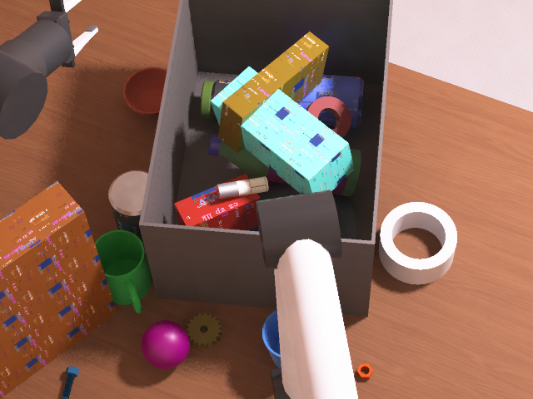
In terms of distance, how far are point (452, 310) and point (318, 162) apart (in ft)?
0.99

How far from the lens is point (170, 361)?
1.68m

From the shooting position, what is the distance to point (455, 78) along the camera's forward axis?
2.82 m

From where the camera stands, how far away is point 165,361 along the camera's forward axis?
1.68m

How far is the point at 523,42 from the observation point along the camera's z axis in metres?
2.87

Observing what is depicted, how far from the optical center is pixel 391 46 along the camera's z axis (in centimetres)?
287.4

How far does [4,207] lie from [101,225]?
0.15 m

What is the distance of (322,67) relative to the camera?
5.891 feet

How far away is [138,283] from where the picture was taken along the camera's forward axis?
1.73 meters

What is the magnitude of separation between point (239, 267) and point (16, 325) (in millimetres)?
300

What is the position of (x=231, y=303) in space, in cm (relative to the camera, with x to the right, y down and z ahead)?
(-4.9, 14.8, 176.2)

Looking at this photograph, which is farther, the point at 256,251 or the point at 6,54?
the point at 256,251

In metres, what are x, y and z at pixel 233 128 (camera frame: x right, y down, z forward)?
(-0.045, -0.098, 1.715)

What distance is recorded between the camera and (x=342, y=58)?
1.89 meters

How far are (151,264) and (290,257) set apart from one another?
1.632ft

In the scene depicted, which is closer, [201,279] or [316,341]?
[316,341]

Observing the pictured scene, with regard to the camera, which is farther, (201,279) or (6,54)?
(201,279)
